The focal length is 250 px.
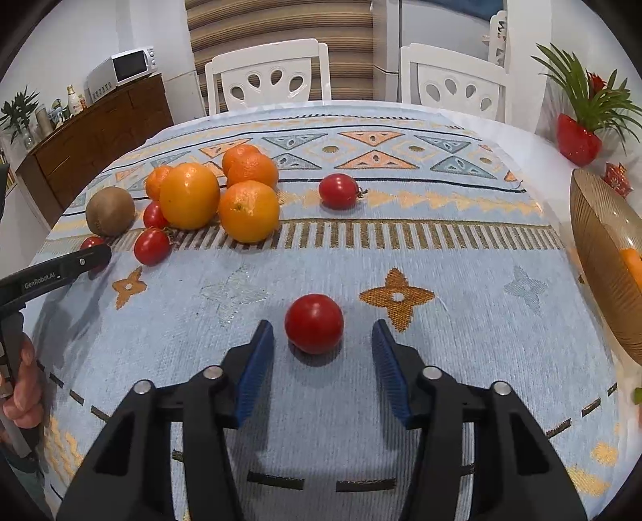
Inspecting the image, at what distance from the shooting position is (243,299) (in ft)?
0.473

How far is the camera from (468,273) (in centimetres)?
14.5

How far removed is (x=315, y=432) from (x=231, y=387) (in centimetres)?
5.2

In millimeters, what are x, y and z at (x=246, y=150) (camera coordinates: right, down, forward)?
(-71, -107, 208)

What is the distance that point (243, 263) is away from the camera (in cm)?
16.2

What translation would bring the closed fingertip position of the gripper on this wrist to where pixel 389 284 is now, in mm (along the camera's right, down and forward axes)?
(40, -24, 16)

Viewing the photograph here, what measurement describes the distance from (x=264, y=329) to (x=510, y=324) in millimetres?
143

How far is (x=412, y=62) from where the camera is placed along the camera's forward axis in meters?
0.456

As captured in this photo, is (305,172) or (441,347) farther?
(305,172)

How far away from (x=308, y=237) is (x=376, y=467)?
0.148 m

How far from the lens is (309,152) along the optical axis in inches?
10.27

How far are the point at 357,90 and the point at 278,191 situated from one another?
165.9 cm

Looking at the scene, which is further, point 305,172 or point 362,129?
point 362,129

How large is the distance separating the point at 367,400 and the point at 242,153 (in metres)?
0.219

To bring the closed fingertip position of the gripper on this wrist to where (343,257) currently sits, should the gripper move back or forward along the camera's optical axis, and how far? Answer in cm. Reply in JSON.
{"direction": "forward", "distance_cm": 3.2}

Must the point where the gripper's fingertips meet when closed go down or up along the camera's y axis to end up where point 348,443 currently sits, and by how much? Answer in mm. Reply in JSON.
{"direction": "down", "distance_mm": 44}

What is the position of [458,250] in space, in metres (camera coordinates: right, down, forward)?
(0.098, -0.010, 0.158)

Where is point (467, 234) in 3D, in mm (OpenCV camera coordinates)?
(113, -24, 168)

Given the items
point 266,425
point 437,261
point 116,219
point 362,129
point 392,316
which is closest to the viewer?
point 266,425

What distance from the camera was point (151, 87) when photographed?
1.036 meters

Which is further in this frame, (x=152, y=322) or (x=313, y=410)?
(x=152, y=322)

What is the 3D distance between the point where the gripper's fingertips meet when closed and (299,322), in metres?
0.026

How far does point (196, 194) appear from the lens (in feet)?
0.536

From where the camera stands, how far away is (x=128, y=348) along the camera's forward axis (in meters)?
0.121

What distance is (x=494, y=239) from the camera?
0.532 feet

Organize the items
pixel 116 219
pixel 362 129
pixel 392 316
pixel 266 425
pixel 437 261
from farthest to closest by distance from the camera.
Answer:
pixel 362 129
pixel 116 219
pixel 437 261
pixel 392 316
pixel 266 425

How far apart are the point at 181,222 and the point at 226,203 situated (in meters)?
0.050
